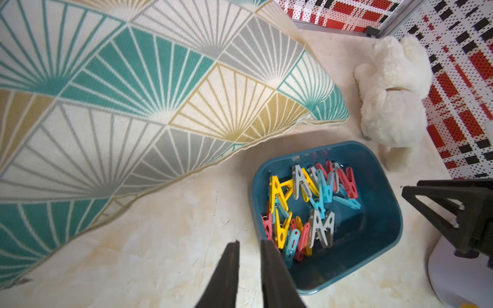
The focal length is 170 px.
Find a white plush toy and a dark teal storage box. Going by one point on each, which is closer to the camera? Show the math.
White plush toy: at (394, 81), depth ≈ 35.9 cm
Dark teal storage box: at (368, 228), depth ≈ 32.1 cm
Compare the depths: 32.1 < 35.9
Answer: dark teal storage box
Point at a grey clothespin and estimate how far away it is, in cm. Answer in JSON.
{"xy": [298, 177], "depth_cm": 29.9}
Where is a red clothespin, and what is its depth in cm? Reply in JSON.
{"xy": [348, 182], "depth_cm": 32.9}
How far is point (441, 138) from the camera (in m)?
0.522
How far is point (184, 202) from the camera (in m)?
0.261
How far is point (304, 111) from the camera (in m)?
0.242
